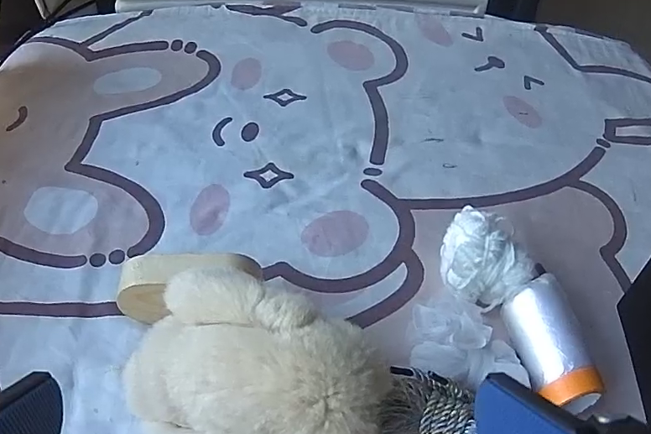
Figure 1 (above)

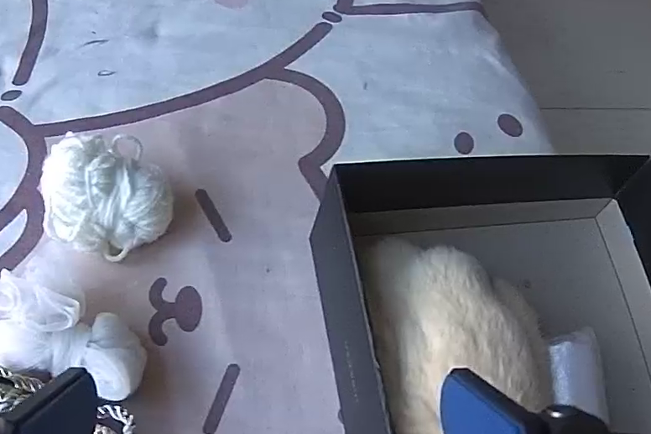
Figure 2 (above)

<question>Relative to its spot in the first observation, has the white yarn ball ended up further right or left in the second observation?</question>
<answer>left</answer>
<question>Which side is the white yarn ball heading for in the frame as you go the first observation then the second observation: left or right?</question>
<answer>left</answer>
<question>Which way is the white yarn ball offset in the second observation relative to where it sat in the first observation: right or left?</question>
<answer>left</answer>
